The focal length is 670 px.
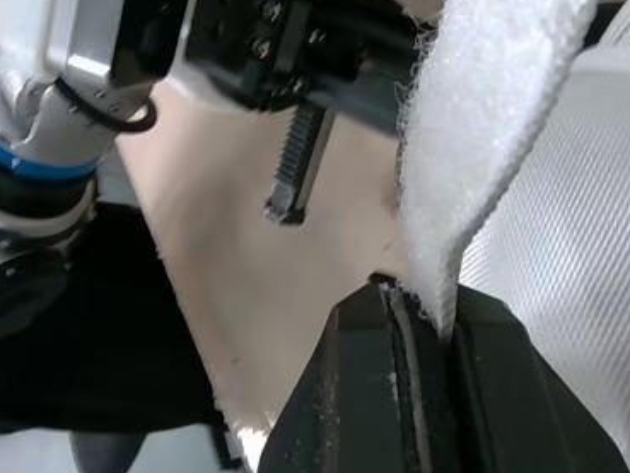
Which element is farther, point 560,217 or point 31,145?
point 31,145

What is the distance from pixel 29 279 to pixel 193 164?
100mm

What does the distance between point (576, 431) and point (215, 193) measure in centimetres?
28.7

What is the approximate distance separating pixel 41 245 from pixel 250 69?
0.20 metres

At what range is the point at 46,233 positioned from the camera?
1.066 feet

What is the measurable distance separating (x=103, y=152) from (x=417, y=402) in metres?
0.26

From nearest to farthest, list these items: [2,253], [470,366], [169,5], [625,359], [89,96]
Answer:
[470,366] → [625,359] → [169,5] → [89,96] → [2,253]

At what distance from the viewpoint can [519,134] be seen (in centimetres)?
6.2

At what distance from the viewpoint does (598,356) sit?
4.98 inches

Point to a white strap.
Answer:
(507, 48)

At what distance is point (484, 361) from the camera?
0.221 feet

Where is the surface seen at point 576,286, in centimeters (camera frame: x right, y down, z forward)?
(5.4, 1.0, 13.5)

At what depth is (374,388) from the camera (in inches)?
2.55

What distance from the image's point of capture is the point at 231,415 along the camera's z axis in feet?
0.95

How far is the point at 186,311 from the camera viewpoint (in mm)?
338

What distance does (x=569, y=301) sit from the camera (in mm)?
136

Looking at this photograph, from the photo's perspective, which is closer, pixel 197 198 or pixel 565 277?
pixel 565 277

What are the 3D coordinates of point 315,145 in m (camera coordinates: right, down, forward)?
(0.000, -0.027, 0.201)
